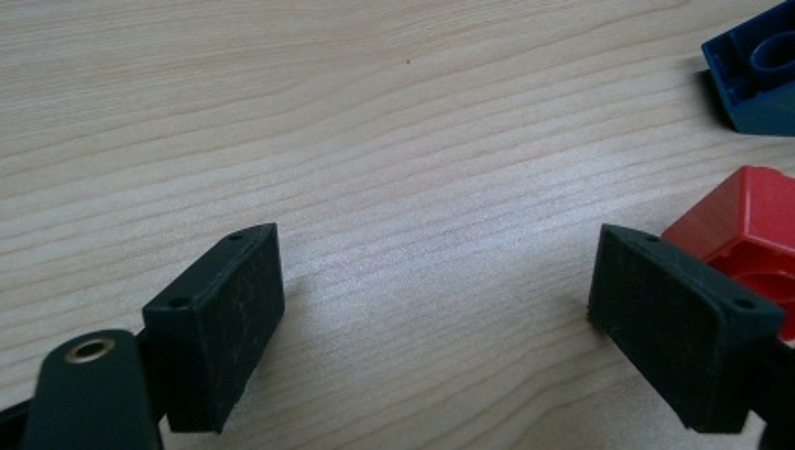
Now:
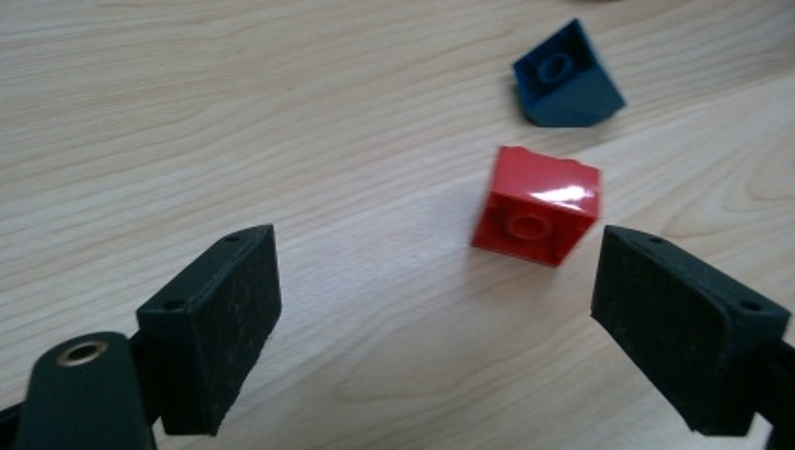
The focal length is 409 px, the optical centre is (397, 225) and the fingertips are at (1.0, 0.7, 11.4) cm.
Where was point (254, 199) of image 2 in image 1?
[364, 201]
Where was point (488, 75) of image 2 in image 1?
[660, 59]
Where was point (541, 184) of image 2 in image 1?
out of view
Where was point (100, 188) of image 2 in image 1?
[181, 171]
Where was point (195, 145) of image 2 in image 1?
[294, 125]
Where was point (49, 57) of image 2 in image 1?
[135, 9]
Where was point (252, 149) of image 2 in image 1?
[362, 134]
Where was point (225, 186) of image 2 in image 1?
[329, 181]
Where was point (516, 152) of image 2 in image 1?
[770, 178]
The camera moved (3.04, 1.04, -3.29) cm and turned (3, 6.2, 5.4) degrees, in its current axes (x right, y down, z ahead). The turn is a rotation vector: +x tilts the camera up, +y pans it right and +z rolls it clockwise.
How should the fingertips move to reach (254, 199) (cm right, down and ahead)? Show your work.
In image 1: (364, 201)
Lens distortion: small
With the camera's turn undone = (364, 201) rotated by (-3, -6.2, -5.4) degrees = (318, 228)
Parallax in x = 318 - 254 = 64 px
Pixels from centre = 318 - 397 = -79 px
Depth = (focal length * move right - pixels from centre * move ahead) / parallax = (409 * 3.04 - (-79) * (-3.29)) / 64 = (1243.36 - 259.91) / 64 = 983.45 / 64 = 15.4 cm
Right of the camera = (x - centre x) * depth / focal length = (254 - 397) * 15.4 / 409 = -5.4 cm
Down from the camera = (y - centre y) * depth / focal length = (199 - 225) * 15.4 / 409 = -1.0 cm
Offset = (right, down, depth) - fingertips = (-5.4, -1.0, 15.4) - (1.0, 0.7, 11.4) = (-6.4, -1.7, 4.0) cm
Is that point where the fingertips would close? no
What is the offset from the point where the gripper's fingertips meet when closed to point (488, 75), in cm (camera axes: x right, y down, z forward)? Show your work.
In image 1: (660, 59)
Lens distortion: small
With the camera's turn undone = (660, 59) rotated by (-3, -6.2, -5.4) degrees = (583, 72)
Parallax in x = 583 - 488 = 95 px
Pixels from centre = 583 - 397 = 186 px
Depth = (focal length * move right - pixels from centre * move ahead) / parallax = (409 * 3.04 - 186 * (-3.29)) / 95 = (1243.36 - (-611.94)) / 95 = 1855.3 / 95 = 19.5 cm
Right of the camera = (x - centre x) * depth / focal length = (488 - 397) * 19.5 / 409 = 4.3 cm
Down from the camera = (y - centre y) * depth / focal length = (75 - 225) * 19.5 / 409 = -7.2 cm
Offset = (right, down, depth) - fingertips = (4.3, -7.2, 19.5) - (1.0, 0.7, 11.4) = (3.3, -7.9, 8.1) cm
Is that point where the fingertips would close? no
